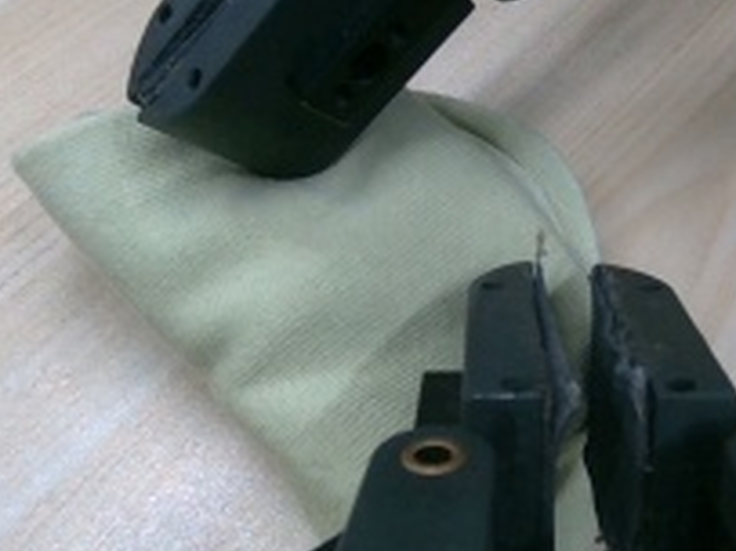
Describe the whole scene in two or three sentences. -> A folded, pale green cloth lies on a light wood-grain surface. Black gripper jaws reach in from the lower right, and another black gripper-like part rests over the cloth near the top left.
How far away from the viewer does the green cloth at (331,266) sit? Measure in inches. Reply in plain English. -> The green cloth at (331,266) sits 3.8 in from the camera.
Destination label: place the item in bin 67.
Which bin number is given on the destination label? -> Bin 67
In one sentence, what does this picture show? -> The picture shows black robotic gripper parts over a folded pale green cloth on a light wood-grain surface.
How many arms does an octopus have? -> An octopus has eight arms.
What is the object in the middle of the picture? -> A folded pale green cloth
